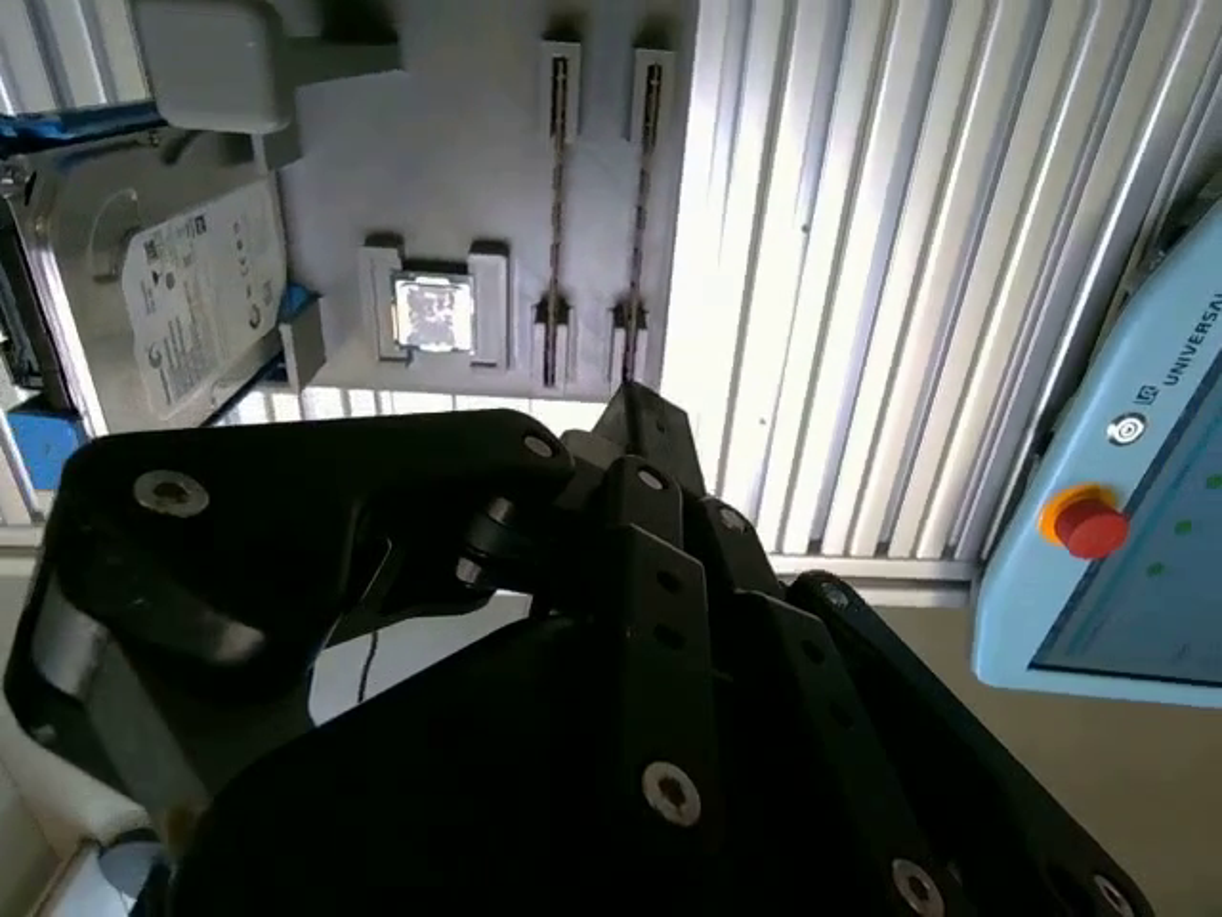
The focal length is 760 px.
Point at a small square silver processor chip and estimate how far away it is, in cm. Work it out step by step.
Pixel: (434, 304)
Edges: (392, 313), (472, 313)
Size in pixels = 472 - 392 = 80 px
Physical size ≈ 3.6 cm
Depth = focal length × physical size / size in pixels = 760 × 3.6 / 80 = 34.2 cm
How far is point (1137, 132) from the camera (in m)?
0.323
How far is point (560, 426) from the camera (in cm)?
38.9
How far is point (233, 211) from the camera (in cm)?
28.4
